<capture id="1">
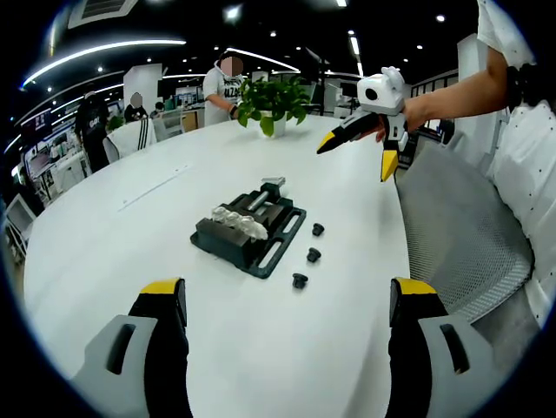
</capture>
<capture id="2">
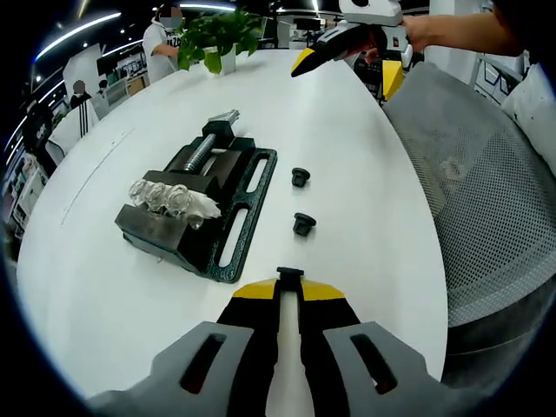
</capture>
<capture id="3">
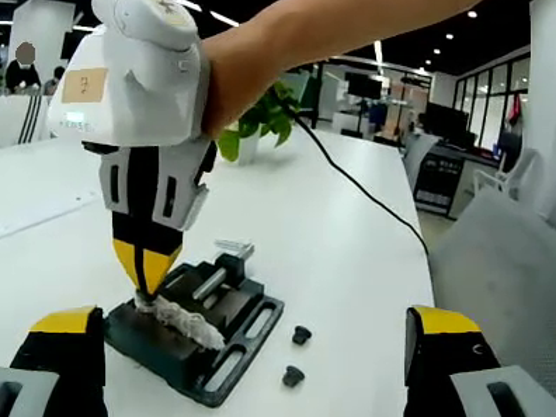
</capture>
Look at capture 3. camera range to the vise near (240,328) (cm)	27.3
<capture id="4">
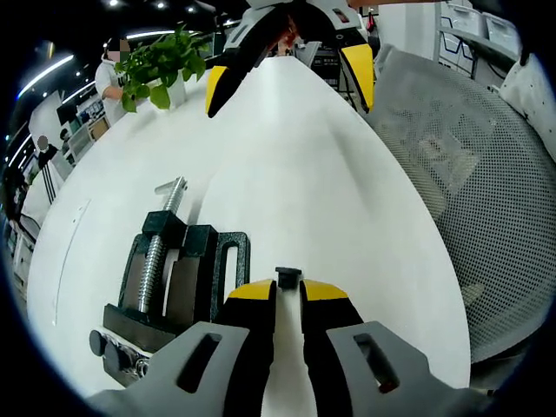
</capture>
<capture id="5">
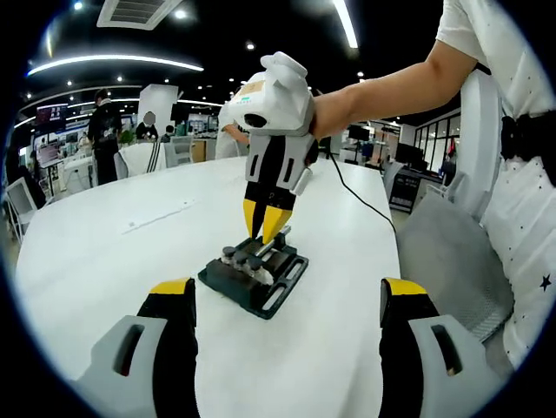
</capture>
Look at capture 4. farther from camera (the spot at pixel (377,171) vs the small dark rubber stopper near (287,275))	spot at pixel (377,171)
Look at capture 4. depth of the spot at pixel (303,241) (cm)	15.2
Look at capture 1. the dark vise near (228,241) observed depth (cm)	21.2
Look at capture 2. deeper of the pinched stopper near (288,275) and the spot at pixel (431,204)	spot at pixel (431,204)
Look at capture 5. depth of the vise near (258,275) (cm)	23.2
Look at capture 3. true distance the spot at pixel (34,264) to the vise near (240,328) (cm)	27.7
